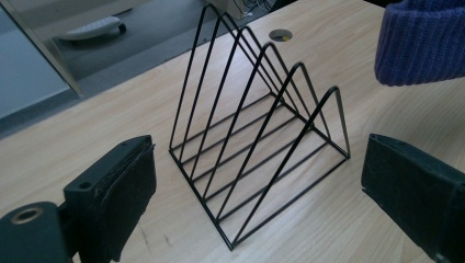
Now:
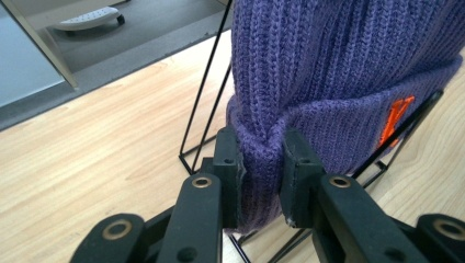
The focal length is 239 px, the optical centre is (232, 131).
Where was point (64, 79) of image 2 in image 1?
[69, 86]
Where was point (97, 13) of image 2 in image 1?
[99, 23]
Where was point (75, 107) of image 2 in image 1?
[79, 111]
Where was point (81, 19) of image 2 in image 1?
[85, 29]
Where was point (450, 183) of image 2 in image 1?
hidden
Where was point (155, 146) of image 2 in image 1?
hidden
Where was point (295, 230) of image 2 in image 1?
hidden
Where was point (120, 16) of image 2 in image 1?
[121, 25]
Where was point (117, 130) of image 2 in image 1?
[116, 130]
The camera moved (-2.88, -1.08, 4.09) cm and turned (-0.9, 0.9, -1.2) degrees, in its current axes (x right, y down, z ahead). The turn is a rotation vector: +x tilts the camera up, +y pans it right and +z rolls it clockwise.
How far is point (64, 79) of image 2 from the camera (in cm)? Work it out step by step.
Same point in image 1: (69, 86)
Lens distortion: small
Without the rotation = (69, 86) rotated by (0.9, -0.9, 1.2) degrees = (64, 78)
Disparity in y = 78 - 79 = -1 px, too small to triangulate
Depth ≈ 119.5 cm
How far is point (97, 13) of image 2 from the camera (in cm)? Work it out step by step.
Same point in image 1: (99, 23)
Lens distortion: small
Without the rotation = (99, 23) rotated by (0.9, -0.9, 1.2) degrees = (95, 15)
Disparity in x = 95 - 97 = -2 px, too small to triangulate
Depth ≈ 148.7 cm
